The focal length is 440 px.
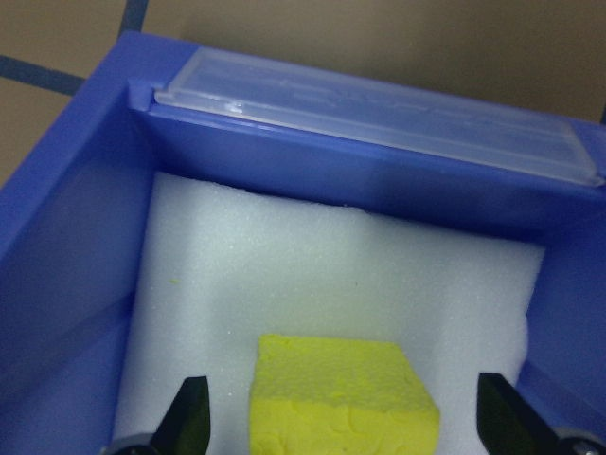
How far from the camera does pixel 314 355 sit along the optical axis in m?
0.168

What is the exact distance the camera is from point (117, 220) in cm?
15.4

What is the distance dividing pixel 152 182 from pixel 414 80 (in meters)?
0.131

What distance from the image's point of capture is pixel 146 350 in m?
0.184

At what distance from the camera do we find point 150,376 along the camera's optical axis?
7.29 inches

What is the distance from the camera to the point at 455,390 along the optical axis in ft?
0.630

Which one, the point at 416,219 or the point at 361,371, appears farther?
the point at 416,219

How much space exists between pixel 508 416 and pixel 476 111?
0.107 m

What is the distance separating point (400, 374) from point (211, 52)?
138 millimetres

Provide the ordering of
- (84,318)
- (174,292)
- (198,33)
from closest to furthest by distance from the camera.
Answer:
(84,318) → (174,292) → (198,33)

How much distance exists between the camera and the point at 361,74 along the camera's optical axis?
21.2 cm

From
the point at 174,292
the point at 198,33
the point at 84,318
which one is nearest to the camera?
the point at 84,318

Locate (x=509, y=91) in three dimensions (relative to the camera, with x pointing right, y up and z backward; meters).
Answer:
(0.100, 0.067, -0.215)

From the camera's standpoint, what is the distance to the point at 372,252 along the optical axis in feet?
0.610

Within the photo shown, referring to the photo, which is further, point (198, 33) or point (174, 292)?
point (198, 33)

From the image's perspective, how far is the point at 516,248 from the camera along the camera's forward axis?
0.617 feet

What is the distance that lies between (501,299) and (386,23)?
0.454 feet

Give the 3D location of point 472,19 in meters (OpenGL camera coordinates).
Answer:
(0.080, 0.100, -0.211)

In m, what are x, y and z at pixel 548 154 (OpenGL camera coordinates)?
(0.086, 0.026, -0.156)

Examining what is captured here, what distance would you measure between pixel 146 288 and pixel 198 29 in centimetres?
12.3

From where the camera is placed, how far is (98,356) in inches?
6.37

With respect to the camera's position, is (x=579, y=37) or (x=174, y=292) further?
(x=579, y=37)
